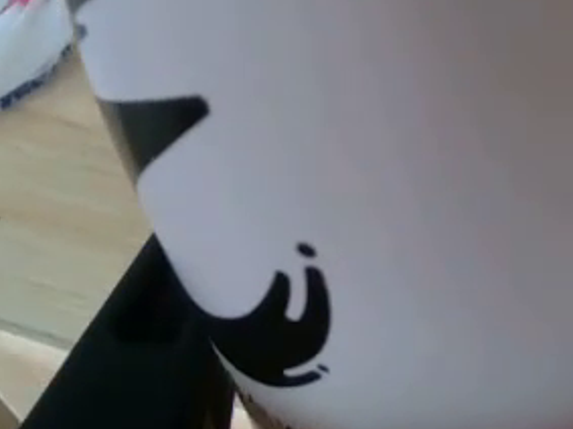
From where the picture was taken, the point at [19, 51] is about 42.3 centimeters away.
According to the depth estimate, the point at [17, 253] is 34.1 centimeters from the camera.
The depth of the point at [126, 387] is 8.0 centimeters.
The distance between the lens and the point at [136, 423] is 7.6 centimeters.
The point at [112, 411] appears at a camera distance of 7.7 centimeters.
